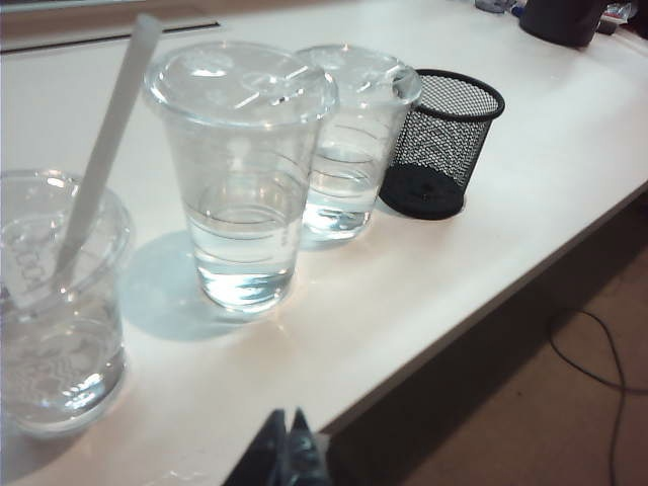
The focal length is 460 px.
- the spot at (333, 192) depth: 338 millimetres
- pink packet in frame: N
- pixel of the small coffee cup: (57, 303)
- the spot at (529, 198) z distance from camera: 455 millimetres
